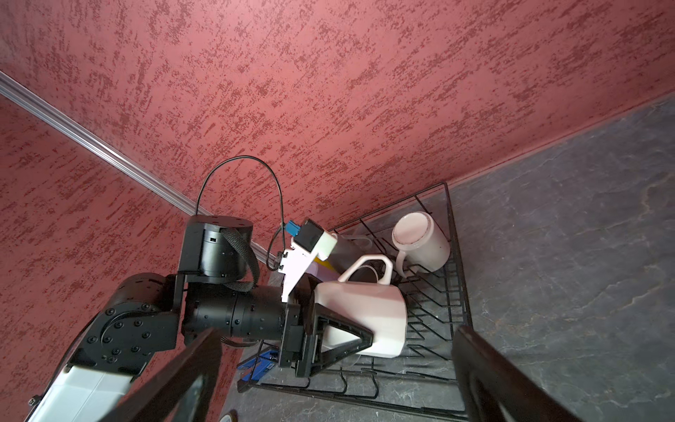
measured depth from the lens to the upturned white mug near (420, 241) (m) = 0.409
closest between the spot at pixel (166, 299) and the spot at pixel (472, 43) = spot at pixel (166, 299)
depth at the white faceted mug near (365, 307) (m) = 0.280
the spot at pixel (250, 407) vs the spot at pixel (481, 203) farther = spot at pixel (250, 407)
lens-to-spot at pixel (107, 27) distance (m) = 0.474
